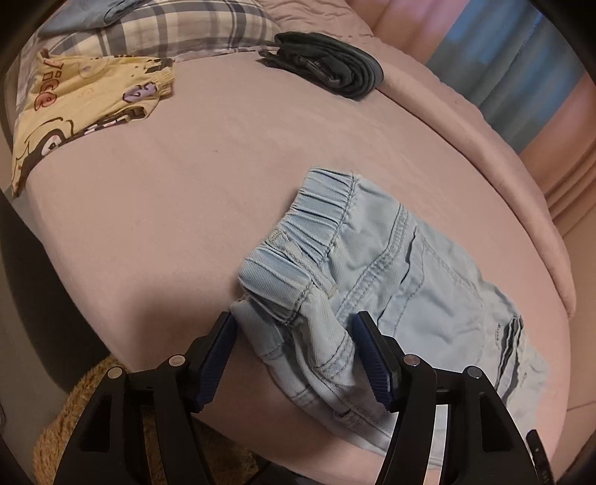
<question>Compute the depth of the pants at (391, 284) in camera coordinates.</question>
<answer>about 12.8 cm</answer>
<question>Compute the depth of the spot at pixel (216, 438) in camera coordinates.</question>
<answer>about 8.2 cm</answer>
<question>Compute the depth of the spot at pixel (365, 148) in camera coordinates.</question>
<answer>about 25.7 cm</answer>
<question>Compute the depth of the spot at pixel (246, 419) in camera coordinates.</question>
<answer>about 9.2 cm</answer>
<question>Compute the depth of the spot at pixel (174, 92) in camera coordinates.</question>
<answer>about 20.3 cm</answer>
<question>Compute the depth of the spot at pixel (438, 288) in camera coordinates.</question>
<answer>about 14.1 cm</answer>
